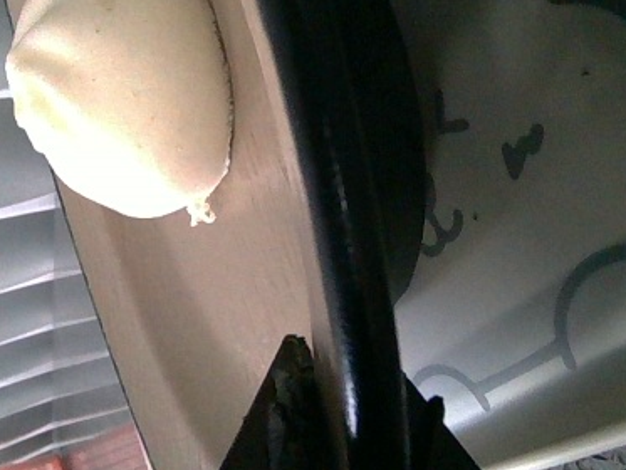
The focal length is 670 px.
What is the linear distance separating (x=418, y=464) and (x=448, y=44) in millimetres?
71

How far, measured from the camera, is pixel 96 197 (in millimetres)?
145

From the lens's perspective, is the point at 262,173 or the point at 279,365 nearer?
the point at 279,365

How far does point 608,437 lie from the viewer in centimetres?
10.1

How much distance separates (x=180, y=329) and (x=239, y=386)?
0.129 ft

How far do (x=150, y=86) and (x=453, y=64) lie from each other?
5.7 centimetres

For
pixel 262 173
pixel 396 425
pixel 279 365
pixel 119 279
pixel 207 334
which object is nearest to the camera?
pixel 396 425

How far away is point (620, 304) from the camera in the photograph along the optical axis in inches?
3.80

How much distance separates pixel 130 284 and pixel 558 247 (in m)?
0.170

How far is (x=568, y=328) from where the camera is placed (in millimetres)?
105

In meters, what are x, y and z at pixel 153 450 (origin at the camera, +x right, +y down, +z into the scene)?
(-0.055, 0.075, 0.230)

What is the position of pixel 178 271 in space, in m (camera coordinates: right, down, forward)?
(-0.041, 0.011, 0.200)

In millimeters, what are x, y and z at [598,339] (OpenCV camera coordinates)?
(41, 15, 101)

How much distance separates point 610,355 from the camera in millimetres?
100

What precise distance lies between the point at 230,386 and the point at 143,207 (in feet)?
0.202

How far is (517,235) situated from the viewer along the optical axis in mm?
111

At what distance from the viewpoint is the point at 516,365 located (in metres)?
0.117

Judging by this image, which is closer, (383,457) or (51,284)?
(383,457)

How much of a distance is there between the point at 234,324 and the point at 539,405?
0.273ft

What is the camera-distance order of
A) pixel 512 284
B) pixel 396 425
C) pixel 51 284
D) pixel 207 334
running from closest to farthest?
pixel 396 425 < pixel 512 284 < pixel 207 334 < pixel 51 284

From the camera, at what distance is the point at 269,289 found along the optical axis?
0.483 ft

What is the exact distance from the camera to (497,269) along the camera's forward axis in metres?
0.117
